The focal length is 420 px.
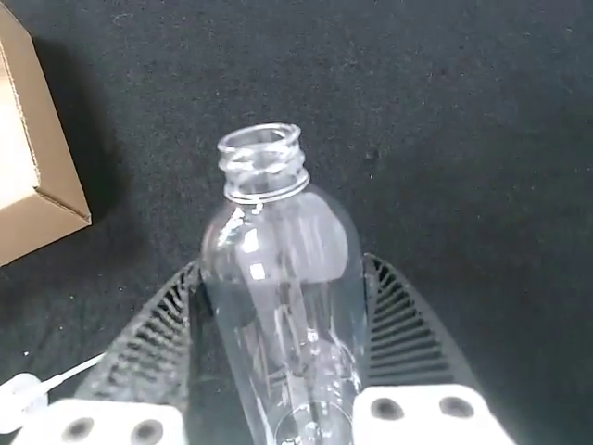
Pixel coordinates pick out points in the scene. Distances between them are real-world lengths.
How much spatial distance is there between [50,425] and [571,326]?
220 mm

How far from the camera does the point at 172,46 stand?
0.914 feet

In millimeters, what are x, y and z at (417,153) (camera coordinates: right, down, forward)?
(71, -36, 238)

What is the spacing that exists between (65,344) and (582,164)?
0.29 metres

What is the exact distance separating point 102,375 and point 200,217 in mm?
157

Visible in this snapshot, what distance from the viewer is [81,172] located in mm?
256

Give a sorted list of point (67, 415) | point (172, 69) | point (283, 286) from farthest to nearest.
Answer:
point (172, 69) > point (283, 286) > point (67, 415)

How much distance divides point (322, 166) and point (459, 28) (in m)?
0.12

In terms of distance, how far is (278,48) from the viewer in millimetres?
270

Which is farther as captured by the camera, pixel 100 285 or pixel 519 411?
pixel 100 285

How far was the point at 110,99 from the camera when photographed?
10.63 inches

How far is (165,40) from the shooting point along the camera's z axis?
280mm

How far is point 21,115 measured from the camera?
0.691ft

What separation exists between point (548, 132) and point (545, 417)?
14.7cm

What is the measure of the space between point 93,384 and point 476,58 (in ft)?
0.85

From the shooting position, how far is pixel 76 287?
234 millimetres

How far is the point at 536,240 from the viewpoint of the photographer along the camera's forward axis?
0.712ft

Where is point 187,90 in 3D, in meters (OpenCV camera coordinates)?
(-0.066, -0.080, 0.267)

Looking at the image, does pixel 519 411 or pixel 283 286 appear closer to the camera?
pixel 283 286

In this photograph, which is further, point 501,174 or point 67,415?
point 501,174

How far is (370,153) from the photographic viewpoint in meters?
0.24

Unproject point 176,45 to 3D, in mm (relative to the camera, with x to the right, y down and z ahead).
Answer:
(-76, -113, 278)

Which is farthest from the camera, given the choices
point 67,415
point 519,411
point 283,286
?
point 519,411
